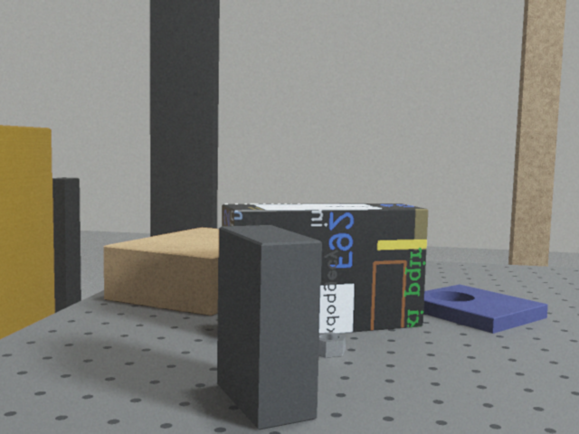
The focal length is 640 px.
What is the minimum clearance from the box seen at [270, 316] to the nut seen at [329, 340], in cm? 4.0
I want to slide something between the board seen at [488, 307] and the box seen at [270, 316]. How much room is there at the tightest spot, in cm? 14.9
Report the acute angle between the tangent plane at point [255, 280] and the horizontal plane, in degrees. 90
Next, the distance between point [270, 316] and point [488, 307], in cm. 20.7
